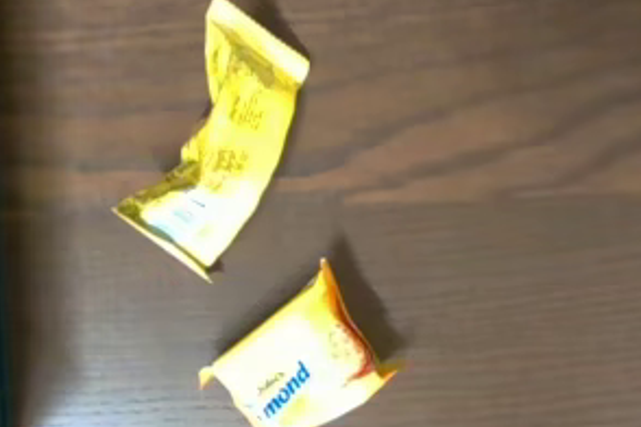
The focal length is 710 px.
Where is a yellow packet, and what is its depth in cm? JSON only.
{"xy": [190, 212], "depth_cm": 29.4}
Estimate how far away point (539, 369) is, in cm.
31.8
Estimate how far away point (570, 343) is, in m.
0.317
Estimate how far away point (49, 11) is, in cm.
33.5
